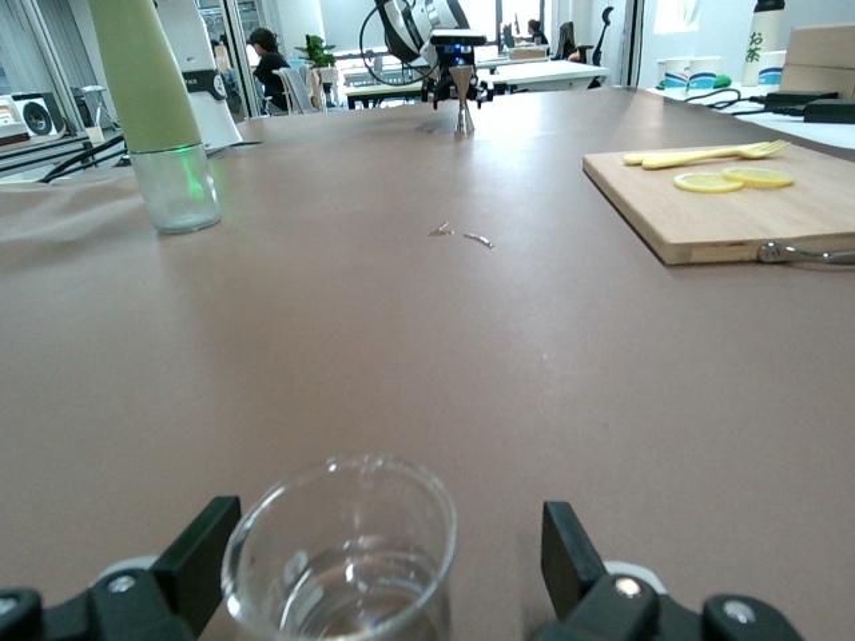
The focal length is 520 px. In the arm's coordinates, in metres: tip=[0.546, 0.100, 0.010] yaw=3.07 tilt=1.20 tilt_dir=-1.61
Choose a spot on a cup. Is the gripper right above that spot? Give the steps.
Cup: at (341, 561)
Where the gripper would land: (402, 539)
Error right in the picture ≈ -0.020 m
Error up in the picture ≈ -0.006 m
Picture right, in the arm's axes = (cos(yaw), sin(yaw)) = (cos(3.07), sin(3.07)) = (-0.997, 0.072)
Picture up, in the arm's axes = (-sin(yaw), cos(yaw)) = (-0.072, -0.997)
Move = error right * picture right + error up * picture up = -0.020 * (-0.997, 0.072) + (-0.006) * (-0.072, -0.997) = (0.020, 0.005) m
New position = tip + move = (0.546, 0.100) + (0.020, 0.005) = (0.566, 0.105) m
Length of the move = sqrt(0.020^2 + 0.005^2) = 0.021 m
Lined up (within 0.02 m)? 0.021 >= 0.02, so no
